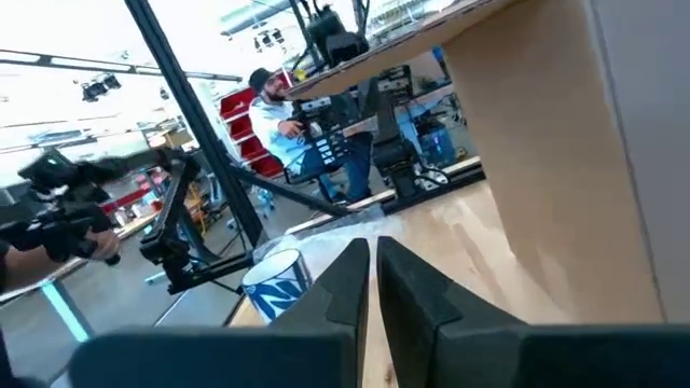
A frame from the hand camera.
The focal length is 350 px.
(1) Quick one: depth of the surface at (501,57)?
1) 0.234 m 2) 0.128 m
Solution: 1) 0.234 m
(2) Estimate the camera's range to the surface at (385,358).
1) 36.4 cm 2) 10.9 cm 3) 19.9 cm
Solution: 1) 36.4 cm
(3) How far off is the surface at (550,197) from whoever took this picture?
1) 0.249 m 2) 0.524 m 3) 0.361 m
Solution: 1) 0.249 m
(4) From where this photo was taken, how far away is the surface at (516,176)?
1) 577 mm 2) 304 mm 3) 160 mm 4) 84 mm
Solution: 2) 304 mm
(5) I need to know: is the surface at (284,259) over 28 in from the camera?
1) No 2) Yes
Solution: 1) No
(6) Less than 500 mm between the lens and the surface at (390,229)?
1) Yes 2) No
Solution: 2) No
